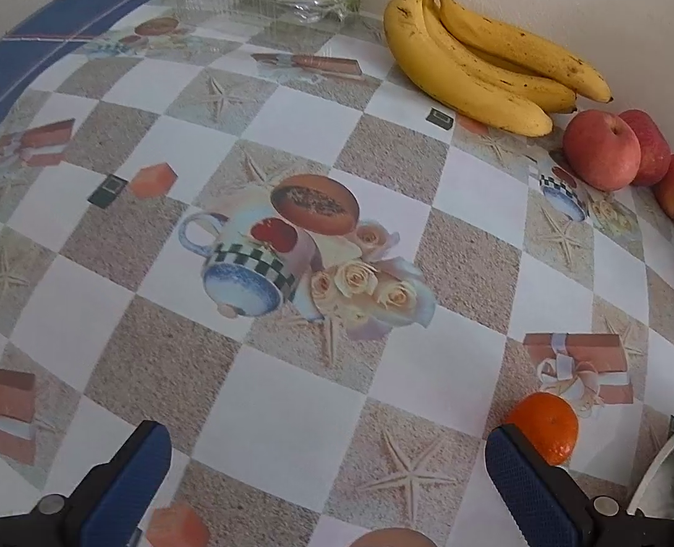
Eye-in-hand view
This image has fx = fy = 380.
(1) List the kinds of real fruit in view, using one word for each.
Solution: Bananas, apples, tangerine
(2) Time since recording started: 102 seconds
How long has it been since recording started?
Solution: 102 seconds
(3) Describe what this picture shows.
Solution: A gripper is held over a patterned tablecloth with some fruit set around its edges.
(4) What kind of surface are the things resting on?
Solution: They are resting on a surface with a checkered, printed covering.
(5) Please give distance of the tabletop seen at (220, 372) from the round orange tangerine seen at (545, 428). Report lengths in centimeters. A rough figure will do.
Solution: 16 cm
